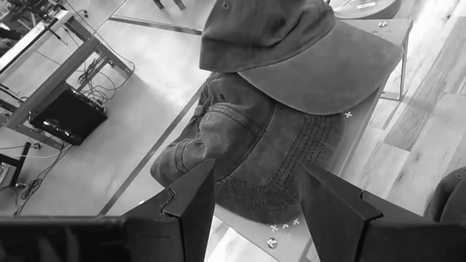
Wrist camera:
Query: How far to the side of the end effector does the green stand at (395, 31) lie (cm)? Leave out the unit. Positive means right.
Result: 18.7
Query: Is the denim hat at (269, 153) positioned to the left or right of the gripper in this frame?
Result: right
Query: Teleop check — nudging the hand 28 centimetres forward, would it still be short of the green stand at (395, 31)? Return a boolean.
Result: false
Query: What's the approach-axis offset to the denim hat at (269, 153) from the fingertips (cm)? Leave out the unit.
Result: 11.1
